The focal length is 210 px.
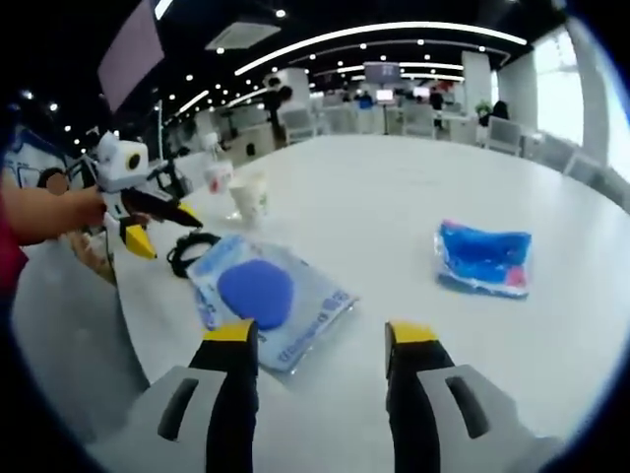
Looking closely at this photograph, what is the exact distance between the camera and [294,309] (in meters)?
0.196

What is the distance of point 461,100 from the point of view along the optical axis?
131.96 inches

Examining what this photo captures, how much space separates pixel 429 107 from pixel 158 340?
3.275 metres

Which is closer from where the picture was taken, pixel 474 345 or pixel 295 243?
pixel 474 345

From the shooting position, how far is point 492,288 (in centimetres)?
16.7

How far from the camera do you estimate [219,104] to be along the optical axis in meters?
4.041

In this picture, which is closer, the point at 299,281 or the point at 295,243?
the point at 299,281

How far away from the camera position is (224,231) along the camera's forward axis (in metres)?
0.369

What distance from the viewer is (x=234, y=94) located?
4.073 m

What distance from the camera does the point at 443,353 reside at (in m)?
0.068

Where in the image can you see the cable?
[192,246]

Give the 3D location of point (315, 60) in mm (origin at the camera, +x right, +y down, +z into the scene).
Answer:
(-96, -4327, 3938)

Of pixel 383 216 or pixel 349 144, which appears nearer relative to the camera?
pixel 383 216

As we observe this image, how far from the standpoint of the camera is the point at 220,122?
13.938 feet

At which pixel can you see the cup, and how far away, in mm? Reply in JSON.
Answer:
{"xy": [249, 200], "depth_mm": 335}

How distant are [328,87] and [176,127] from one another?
3.555m

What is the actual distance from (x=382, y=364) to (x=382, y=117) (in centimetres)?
366.3

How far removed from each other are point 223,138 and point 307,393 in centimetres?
552.5

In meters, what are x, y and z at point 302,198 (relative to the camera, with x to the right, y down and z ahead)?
(-0.035, -0.072, 0.432)
